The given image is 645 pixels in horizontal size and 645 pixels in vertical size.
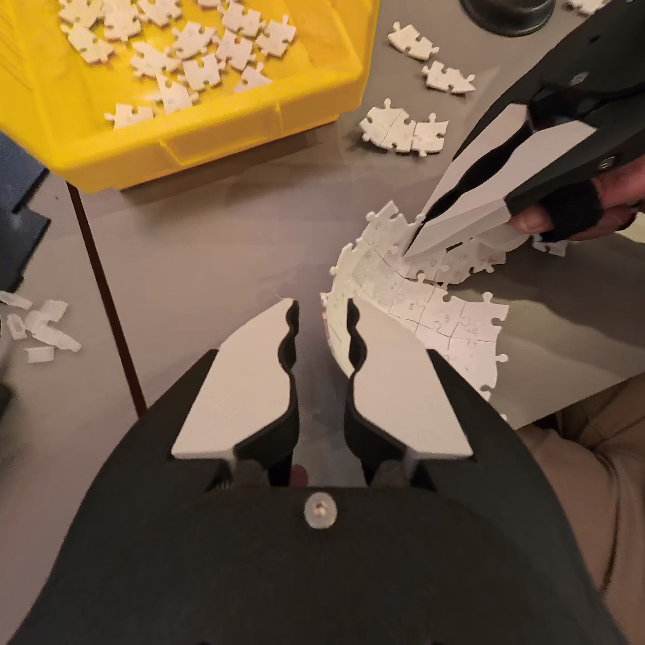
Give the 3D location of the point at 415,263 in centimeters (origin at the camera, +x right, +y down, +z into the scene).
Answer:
(6.8, -4.3, 19.7)

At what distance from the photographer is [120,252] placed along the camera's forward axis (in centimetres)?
20.8

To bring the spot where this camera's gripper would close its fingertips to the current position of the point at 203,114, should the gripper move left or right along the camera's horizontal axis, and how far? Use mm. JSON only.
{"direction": "left", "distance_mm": 74}

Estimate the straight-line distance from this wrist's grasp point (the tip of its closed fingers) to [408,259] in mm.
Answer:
83

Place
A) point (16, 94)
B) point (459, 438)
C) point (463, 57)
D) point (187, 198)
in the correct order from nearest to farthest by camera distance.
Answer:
point (459, 438) → point (16, 94) → point (187, 198) → point (463, 57)

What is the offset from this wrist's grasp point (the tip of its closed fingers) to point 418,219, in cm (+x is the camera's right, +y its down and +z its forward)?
(6.1, -5.6, 3.0)

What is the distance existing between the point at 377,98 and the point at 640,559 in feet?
1.43

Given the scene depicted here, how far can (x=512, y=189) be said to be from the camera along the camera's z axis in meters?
0.14

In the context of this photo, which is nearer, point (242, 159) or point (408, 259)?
point (408, 259)

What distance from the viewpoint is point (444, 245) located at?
0.560ft

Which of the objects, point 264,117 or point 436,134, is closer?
point 264,117

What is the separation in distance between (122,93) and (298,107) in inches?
6.20

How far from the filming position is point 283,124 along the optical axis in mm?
190

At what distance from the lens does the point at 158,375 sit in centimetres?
19.8

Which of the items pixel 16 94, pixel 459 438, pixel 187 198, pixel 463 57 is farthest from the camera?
pixel 463 57

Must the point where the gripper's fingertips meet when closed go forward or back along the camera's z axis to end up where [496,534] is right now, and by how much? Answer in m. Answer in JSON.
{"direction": "back", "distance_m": 0.097}

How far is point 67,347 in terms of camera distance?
0.20m

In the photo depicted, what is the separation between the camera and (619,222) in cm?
16.5

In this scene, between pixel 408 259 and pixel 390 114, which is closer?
pixel 408 259

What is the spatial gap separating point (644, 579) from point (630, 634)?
3.9 centimetres

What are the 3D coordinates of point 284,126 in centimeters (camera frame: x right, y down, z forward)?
(-2.7, -13.9, 19.1)

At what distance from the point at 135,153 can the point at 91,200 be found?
0.08 meters

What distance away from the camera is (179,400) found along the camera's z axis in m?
0.07

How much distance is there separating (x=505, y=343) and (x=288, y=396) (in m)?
0.20

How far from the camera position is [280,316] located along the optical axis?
110 mm

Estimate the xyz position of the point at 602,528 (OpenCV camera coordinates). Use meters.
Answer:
(0.237, 0.175, 0.229)

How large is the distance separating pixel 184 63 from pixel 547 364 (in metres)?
0.38
